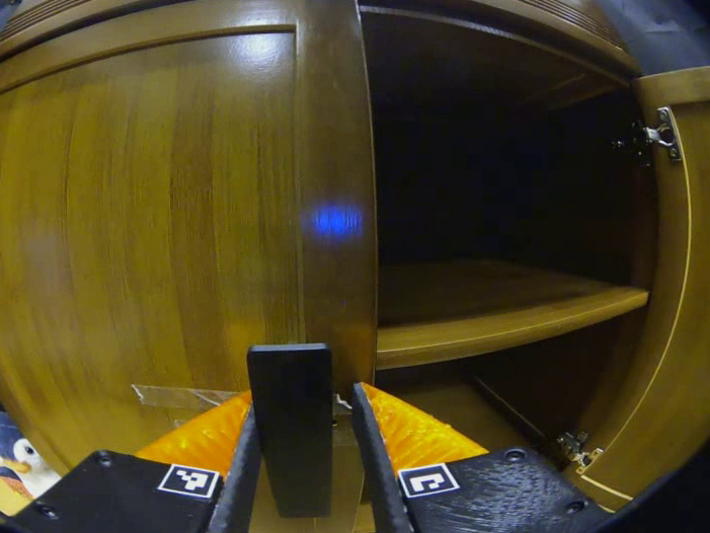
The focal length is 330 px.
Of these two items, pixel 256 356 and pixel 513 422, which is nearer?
pixel 256 356

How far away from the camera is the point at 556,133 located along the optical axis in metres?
0.282

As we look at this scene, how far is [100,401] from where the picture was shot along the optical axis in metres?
0.123

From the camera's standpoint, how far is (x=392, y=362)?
146 millimetres

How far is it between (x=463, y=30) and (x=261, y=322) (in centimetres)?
21.5

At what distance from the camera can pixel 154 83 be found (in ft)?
0.315

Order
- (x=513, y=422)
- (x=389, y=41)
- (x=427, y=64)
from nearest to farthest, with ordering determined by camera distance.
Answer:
1. (x=389, y=41)
2. (x=427, y=64)
3. (x=513, y=422)

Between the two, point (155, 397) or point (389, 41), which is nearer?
point (155, 397)

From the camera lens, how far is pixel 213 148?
11.0 cm

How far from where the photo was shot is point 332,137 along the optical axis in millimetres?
118

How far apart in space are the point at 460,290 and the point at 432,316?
7.3cm

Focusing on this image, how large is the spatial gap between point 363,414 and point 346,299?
5.3 centimetres

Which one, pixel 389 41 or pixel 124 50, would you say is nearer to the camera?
pixel 124 50

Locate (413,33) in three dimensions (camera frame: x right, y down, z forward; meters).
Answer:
(0.042, -0.158, 0.148)

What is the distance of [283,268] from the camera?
12.7 cm

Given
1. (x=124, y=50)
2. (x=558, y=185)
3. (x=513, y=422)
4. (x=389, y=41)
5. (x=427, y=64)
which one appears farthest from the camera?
(x=513, y=422)

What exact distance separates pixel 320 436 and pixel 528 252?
1.167 ft

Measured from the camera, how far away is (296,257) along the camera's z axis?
4.98 inches

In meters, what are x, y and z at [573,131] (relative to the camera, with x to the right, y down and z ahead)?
(0.233, -0.151, 0.253)

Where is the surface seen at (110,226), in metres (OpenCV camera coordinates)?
(-0.102, -0.018, 0.107)

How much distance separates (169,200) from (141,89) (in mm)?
59

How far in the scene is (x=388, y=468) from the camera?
73 millimetres

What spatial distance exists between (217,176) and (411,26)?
0.151 meters
